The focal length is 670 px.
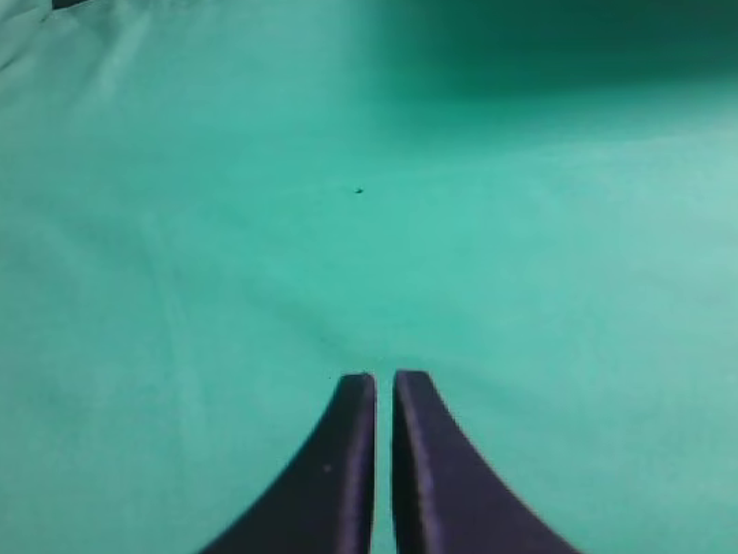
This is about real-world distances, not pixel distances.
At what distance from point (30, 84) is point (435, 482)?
1.867 ft

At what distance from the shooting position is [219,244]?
14.43 inches

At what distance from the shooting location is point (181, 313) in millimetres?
330

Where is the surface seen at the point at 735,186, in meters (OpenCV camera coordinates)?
(0.189, -0.047, 0.346)

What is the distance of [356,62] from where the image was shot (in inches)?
20.01

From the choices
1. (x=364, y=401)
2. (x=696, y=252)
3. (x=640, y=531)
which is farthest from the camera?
(x=696, y=252)

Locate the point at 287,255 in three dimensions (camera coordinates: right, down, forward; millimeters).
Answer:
(-43, -12, 352)

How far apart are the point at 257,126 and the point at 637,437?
1.027ft

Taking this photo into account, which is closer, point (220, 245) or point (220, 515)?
point (220, 515)

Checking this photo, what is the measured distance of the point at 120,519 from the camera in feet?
0.838

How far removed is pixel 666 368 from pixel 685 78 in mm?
245

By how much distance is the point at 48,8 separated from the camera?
0.636 metres

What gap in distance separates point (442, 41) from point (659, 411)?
352 mm

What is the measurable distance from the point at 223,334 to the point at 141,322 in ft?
0.145

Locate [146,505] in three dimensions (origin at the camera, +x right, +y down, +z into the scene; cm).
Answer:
(-8.3, 8.5, 25.8)

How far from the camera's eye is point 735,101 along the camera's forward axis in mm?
404

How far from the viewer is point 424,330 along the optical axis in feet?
0.994

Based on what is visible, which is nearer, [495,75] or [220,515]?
[220,515]

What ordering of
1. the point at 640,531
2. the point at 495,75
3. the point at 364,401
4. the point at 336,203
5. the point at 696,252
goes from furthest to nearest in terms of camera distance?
the point at 495,75 → the point at 336,203 → the point at 696,252 → the point at 640,531 → the point at 364,401

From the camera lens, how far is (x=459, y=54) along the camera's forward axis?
1.631 ft

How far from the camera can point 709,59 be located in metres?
0.445

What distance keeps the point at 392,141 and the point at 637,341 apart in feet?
0.663

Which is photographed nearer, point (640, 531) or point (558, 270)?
point (640, 531)
